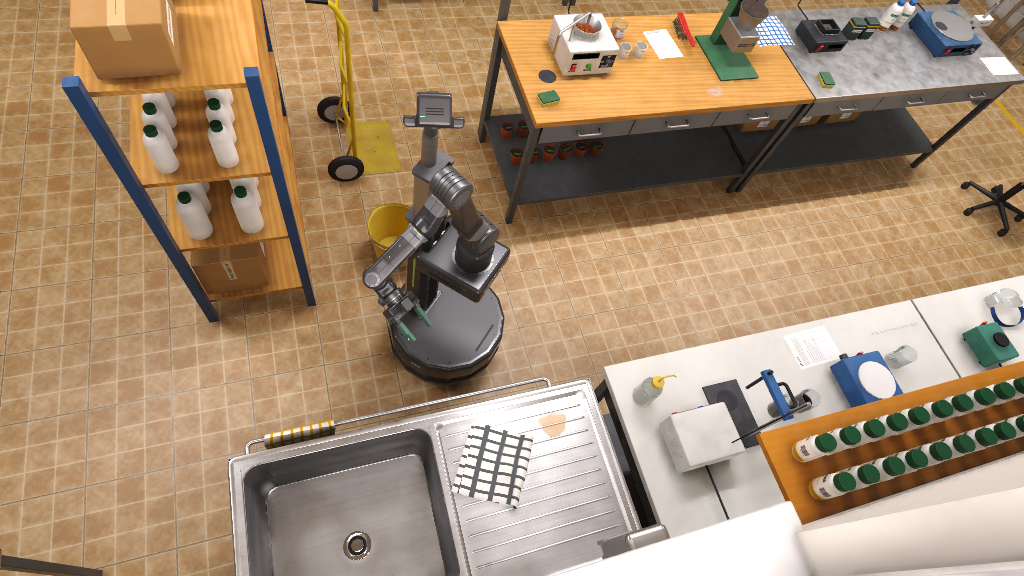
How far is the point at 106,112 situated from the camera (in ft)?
11.06

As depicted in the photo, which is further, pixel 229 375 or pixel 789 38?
pixel 789 38

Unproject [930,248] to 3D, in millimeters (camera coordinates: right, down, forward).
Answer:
(2817, -266, 3993)

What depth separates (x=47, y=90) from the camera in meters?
3.37

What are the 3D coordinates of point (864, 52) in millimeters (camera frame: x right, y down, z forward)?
(2050, -1370, 3450)

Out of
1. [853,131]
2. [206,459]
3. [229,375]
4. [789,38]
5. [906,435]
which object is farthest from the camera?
[853,131]

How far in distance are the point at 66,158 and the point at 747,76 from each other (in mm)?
3661

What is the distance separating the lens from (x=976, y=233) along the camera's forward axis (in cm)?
414.1

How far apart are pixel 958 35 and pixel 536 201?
8.841 feet

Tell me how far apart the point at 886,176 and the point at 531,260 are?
2.80 metres

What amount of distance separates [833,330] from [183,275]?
2723 millimetres

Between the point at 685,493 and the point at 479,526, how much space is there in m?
0.72

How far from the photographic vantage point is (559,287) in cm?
333.8

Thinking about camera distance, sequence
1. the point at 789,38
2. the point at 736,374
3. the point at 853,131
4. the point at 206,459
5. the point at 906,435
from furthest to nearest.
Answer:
the point at 853,131
the point at 789,38
the point at 206,459
the point at 736,374
the point at 906,435

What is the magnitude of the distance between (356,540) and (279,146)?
1.44 m

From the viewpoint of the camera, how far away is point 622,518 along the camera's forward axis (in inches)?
75.22

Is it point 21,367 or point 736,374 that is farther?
point 21,367

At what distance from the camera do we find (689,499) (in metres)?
2.01

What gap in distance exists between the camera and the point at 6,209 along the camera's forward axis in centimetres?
299.1

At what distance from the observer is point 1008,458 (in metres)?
1.47

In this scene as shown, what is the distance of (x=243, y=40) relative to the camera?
73.80 inches

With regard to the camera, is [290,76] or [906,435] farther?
[290,76]

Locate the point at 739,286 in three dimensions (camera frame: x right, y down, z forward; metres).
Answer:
(1.367, -0.009, 3.563)
